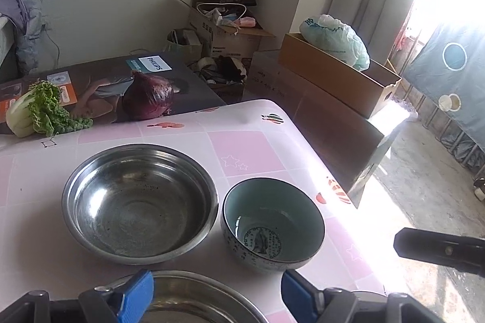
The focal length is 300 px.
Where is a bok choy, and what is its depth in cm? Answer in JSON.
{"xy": [33, 115], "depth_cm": 42.8}
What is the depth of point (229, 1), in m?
1.36
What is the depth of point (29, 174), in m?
0.36
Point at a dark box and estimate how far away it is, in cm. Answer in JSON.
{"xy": [101, 83], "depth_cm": 63.7}
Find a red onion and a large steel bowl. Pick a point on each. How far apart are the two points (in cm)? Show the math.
Red onion: at (148, 97), depth ≈ 51.1 cm
Large steel bowl: at (139, 208), depth ≈ 35.3 cm
Offset in the image plane ≈ 20.3 cm
Depth offset = 51.1 - 35.3 = 15.8 cm
Total distance = sqrt(offset in the image plane^2 + depth offset^2) = sqrt(20.3^2 + 15.8^2) = 25.7 cm
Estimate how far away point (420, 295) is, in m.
0.92
